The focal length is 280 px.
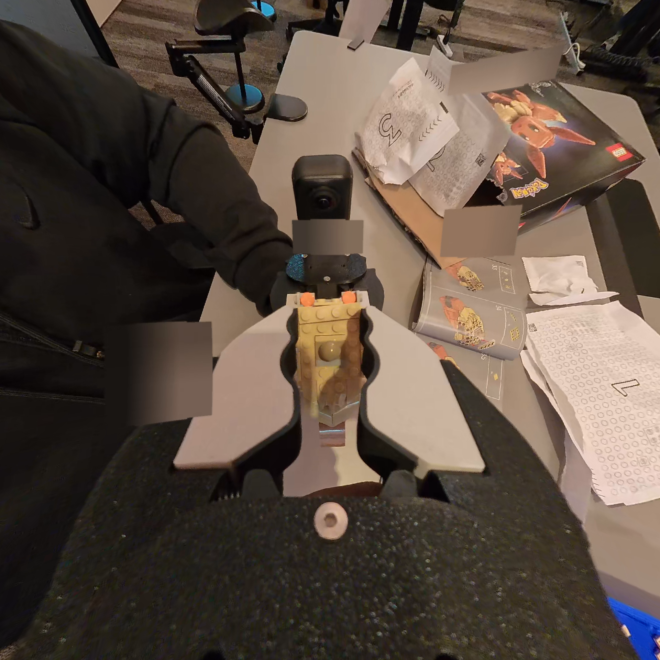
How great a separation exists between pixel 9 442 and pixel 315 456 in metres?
0.24

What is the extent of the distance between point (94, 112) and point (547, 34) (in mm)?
3793

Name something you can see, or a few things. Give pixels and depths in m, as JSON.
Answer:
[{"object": "table", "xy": [332, 107], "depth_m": 0.503}]

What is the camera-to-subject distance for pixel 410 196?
440mm

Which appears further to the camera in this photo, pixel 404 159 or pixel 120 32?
pixel 120 32

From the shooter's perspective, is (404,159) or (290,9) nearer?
(404,159)

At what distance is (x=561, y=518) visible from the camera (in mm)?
54

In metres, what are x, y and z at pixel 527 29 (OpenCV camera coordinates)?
(1.706, -2.599, 2.391)

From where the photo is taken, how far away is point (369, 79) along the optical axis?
0.54 metres

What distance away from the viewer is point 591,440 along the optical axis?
1.010 feet

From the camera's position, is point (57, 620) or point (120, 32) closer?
point (57, 620)

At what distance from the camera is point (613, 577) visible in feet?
0.93

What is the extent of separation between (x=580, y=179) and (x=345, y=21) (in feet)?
5.24

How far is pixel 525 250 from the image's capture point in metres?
0.43

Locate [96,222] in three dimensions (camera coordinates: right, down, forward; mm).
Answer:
(-225, -103, 266)

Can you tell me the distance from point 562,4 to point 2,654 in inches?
195.08

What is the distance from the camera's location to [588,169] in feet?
1.30

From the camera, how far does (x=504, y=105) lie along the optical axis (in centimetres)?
42.5
